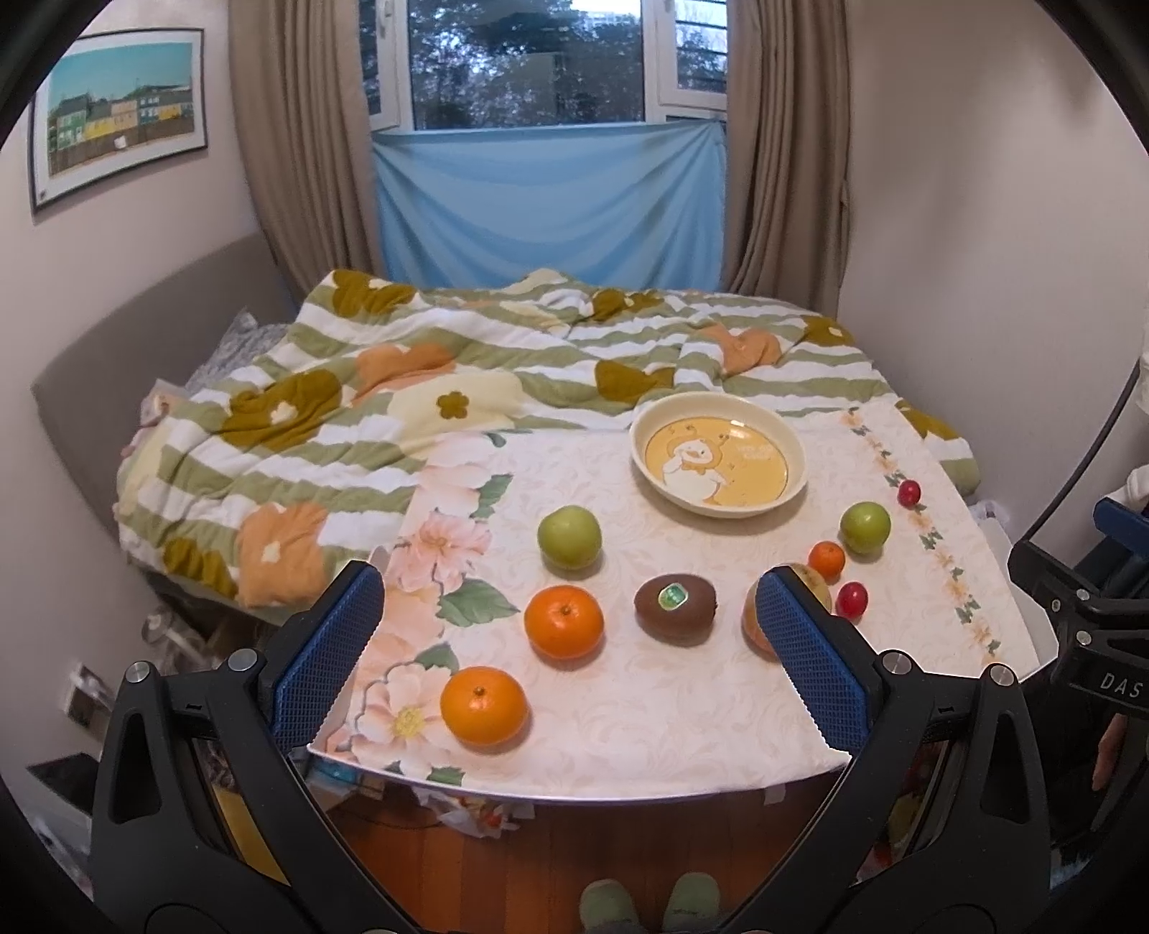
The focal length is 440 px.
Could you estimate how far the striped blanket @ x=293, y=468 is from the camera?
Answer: roughly 777 millimetres
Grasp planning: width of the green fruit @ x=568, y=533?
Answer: roughly 52 millimetres
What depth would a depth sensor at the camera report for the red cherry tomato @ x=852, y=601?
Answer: roughly 303 millimetres
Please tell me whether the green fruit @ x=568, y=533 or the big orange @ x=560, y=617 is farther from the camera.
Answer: the green fruit
